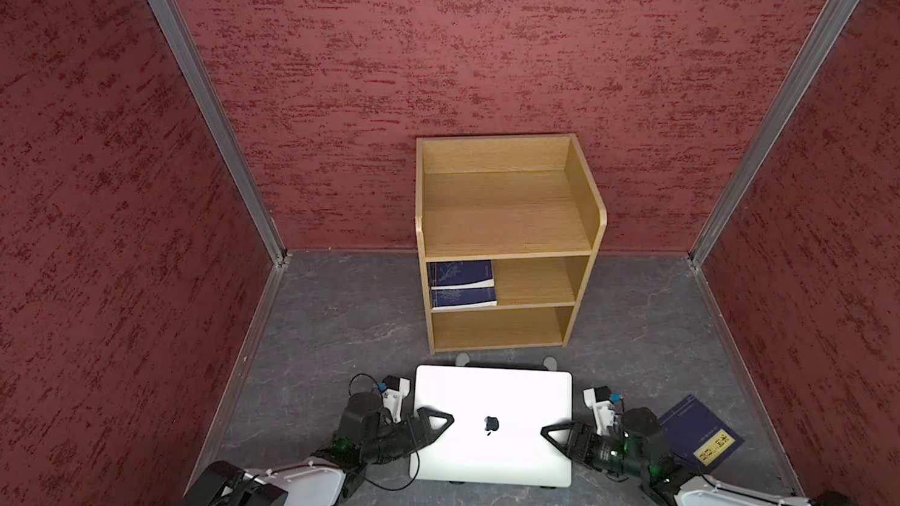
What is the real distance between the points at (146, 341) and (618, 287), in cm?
104.1
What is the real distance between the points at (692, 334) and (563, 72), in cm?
67.6
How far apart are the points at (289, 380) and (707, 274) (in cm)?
113.8
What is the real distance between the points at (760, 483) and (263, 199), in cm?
127.0
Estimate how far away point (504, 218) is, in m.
0.85
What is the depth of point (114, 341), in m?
0.69
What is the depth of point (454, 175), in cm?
92.5
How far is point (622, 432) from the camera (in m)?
0.70
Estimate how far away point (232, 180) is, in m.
1.04
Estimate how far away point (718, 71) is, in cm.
88.5
